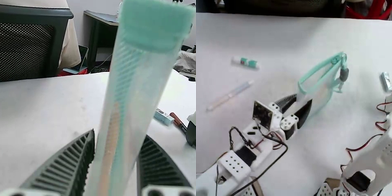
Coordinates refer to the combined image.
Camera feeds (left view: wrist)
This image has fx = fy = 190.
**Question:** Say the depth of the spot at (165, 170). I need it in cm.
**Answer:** 9.4cm

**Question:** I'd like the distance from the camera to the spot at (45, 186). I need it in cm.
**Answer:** 8.7cm

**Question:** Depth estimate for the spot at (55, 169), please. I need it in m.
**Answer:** 0.096m

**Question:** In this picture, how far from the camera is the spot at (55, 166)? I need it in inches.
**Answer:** 3.9in

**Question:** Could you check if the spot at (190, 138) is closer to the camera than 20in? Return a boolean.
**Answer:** true

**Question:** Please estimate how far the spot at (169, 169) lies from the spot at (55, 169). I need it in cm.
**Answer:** 5.8cm

